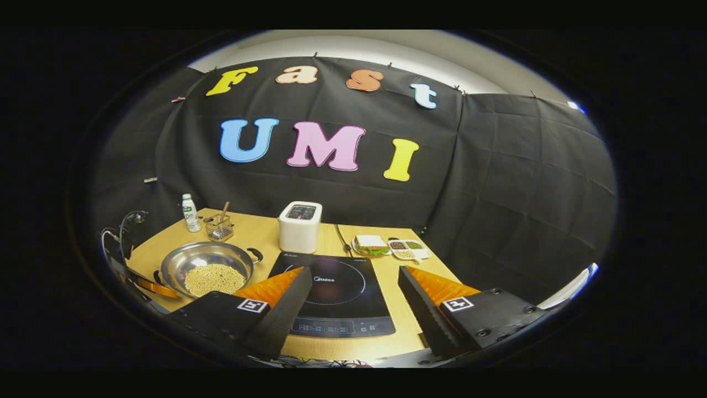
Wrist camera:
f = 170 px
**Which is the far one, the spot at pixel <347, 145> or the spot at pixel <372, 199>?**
the spot at pixel <372, 199>

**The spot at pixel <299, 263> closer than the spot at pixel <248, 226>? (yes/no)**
yes

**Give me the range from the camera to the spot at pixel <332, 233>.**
approximately 73.5 cm

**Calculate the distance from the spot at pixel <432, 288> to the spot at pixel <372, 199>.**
approximately 89.6 cm

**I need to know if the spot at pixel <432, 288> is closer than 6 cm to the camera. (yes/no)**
no

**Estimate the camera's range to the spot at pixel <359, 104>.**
approximately 73.1 cm

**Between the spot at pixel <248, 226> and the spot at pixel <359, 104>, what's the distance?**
approximately 91.8 cm

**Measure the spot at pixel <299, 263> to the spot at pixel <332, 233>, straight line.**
approximately 31.5 cm

